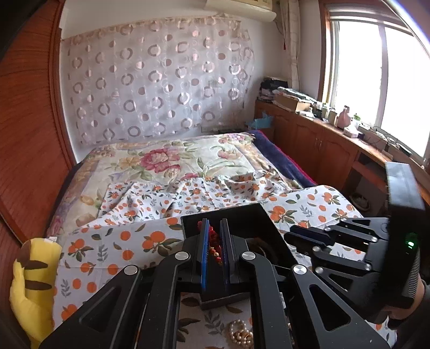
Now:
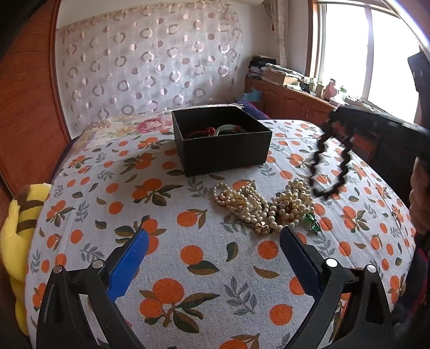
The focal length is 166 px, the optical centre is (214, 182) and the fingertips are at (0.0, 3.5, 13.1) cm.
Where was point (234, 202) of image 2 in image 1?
[249, 344]
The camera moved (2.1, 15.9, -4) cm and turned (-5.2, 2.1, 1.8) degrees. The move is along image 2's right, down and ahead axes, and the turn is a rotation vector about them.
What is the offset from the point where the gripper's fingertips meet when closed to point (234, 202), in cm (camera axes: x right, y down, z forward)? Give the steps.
Match in image 1: (249, 344)
Lens distortion: too large to triangulate
Depth: about 18.2 cm
Right of the camera = (x - centre x) * depth / focal length = (234 - 214) * 18.2 / 166 = 2.2 cm
Down from the camera = (y - centre y) * depth / focal length = (202 - 182) * 18.2 / 166 = 2.2 cm
From the fingertips = (right, down, depth) - fingertips = (2.2, 2.2, 18.2) - (0.0, 3.5, 13.1) = (2.2, -1.3, 5.1) cm
Would the fingertips close on that exact spot? no
